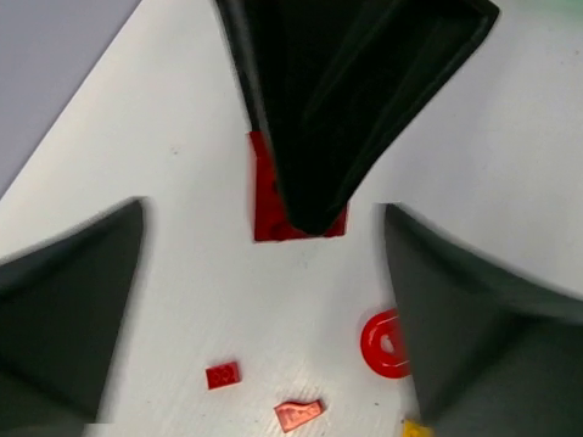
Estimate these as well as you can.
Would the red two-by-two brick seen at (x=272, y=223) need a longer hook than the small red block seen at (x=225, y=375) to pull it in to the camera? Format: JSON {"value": "no"}
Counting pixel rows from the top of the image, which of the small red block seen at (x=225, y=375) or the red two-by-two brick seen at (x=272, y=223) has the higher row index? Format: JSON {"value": "the small red block"}
